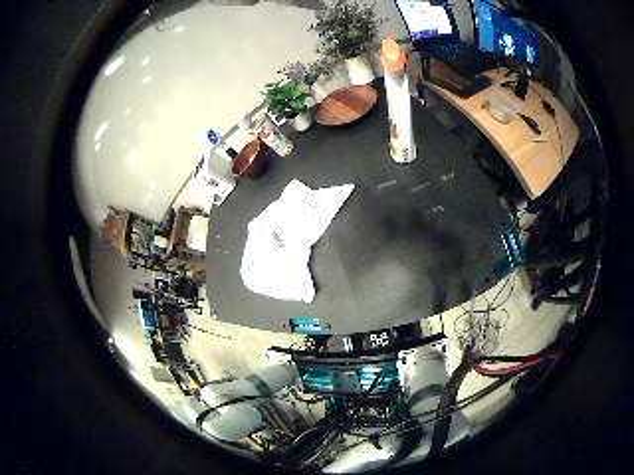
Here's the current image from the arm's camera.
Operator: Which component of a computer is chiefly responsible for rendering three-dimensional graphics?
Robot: The graphics processing unit
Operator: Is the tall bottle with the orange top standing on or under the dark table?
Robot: On
Operator: Does the dark table near <426, 218> fall at a range of less than 150 millimetres from the camera? (yes/no)
Robot: no
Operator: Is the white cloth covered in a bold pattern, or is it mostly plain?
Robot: The white cloth is mostly plain.
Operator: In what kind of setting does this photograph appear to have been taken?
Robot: An indoor workspace or laboratory
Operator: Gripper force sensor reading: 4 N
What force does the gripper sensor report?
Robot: The gripper sensor reports a force of 4 N.
